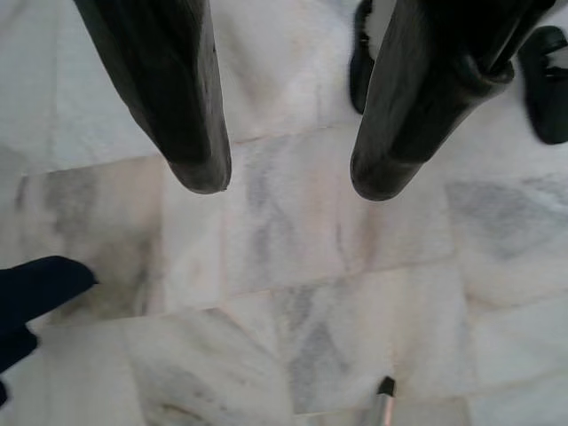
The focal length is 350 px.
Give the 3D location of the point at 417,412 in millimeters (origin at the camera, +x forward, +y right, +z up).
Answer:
(643, 246, -358)

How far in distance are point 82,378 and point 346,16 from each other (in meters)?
0.929

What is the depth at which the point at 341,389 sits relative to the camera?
2.147 ft

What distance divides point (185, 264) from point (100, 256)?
186 millimetres

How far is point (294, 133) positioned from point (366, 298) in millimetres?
327

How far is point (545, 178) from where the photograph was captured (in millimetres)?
606

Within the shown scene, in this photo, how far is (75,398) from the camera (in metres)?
0.798

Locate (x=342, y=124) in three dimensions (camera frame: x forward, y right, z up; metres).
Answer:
(0.628, 0.103, 0.168)

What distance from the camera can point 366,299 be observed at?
2.102 ft

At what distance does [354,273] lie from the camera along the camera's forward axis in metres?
0.641

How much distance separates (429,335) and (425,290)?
0.082m

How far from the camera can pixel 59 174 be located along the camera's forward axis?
2.278 ft

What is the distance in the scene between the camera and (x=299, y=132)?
25.05 inches

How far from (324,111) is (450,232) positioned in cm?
31.2

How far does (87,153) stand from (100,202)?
98mm

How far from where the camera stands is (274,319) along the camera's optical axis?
2.166 feet

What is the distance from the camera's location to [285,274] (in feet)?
2.145

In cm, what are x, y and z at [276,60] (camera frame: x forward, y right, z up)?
(63.0, -1.4, 28.4)
